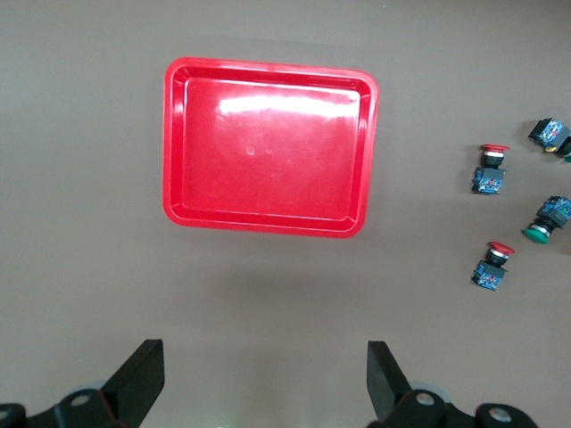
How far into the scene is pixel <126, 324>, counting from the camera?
Approximately 63.2 centimeters.
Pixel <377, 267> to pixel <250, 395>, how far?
Approximately 34.4 centimeters.
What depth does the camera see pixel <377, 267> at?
Approximately 60.7 centimeters.
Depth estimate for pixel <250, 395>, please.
Approximately 65.5 centimeters.
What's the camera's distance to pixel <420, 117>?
Approximately 56.2 centimeters.
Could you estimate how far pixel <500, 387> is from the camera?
Approximately 64.5 centimeters.
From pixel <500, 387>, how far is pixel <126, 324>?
Approximately 70.8 centimeters.
